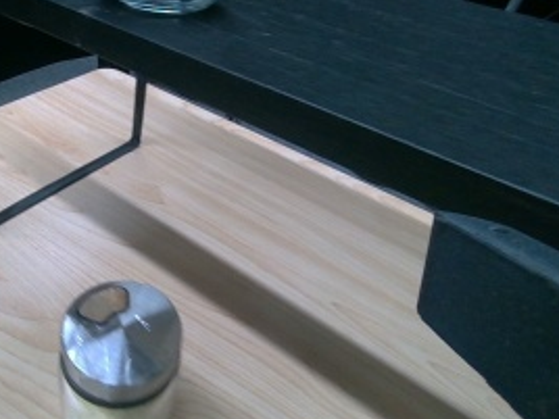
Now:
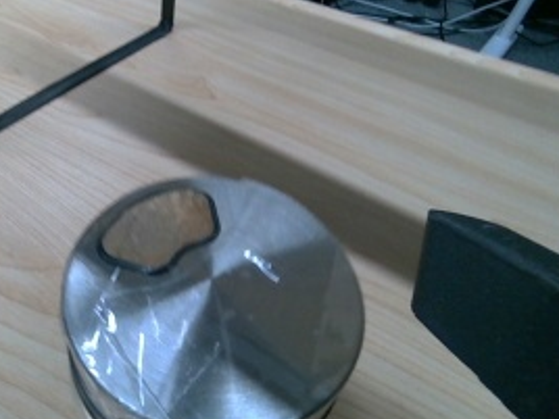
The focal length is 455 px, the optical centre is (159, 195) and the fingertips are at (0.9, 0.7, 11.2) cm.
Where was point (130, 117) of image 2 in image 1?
[102, 214]
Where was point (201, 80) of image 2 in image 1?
[155, 188]
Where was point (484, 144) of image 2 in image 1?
[341, 249]
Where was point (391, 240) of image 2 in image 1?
[264, 312]
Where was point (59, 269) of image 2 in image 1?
[48, 320]
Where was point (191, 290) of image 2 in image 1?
[113, 331]
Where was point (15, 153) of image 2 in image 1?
[20, 236]
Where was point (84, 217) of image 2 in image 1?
[65, 285]
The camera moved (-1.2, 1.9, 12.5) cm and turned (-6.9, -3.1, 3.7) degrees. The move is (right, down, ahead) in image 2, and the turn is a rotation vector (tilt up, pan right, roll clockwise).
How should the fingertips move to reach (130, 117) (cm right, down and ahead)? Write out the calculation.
Same point in image 1: (102, 214)
Lens distortion: small
Corrected for the turn = (102, 214) rotated by (6.9, 3.1, -3.7) degrees = (126, 162)
Shift in y = 162 − 117 = 45 px
Pixels from centre = 162 − 195 = -33 px
Depth = (focal length × move down − pixels from centre × move ahead) / shift = (455 × 1.9 − (-33) × 12.5) / 45 = (864.5 − (-412.5)) / 45 = 1277 / 45 = 28.4 cm
Right of the camera = (x − centre x) × depth / focal length = (130 − 159) × 28.4 / 455 = -1.8 cm
Down from the camera = (y − centre y) × depth / focal length = (117 − 195) × 28.4 / 455 = -4.9 cm
Offset = (right, down, depth) − fingertips = (-1.8, -4.9, 28.4) − (0.9, 0.7, 11.2) = (-2.7, -5.6, 17.2) cm
Between the fingers? no
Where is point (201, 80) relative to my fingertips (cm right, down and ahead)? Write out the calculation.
Same point in image 1: (155, 188)
Lens distortion: small
Corrected for the turn = (155, 188) rotated by (6.9, 3.1, -3.7) degrees = (177, 132)
Shift in y = 132 − 80 = 52 px
Pixels from centre = 132 − 195 = -63 px
Depth = (focal length × move down − pixels from centre × move ahead) / shift = (455 × 1.9 − (-63) × 12.5) / 52 = (864.5 − (-787.5)) / 52 = 1652 / 52 = 31.8 cm
Right of the camera = (x − centre x) × depth / focal length = (201 − 159) × 31.8 / 455 = 2.9 cm
Down from the camera = (y − centre y) × depth / focal length = (80 − 195) × 31.8 / 455 = -8.0 cm
Offset = (right, down, depth) − fingertips = (2.9, -8.0, 31.8) − (0.9, 0.7, 11.2) = (2.0, -8.7, 20.6) cm
Between the fingers? no
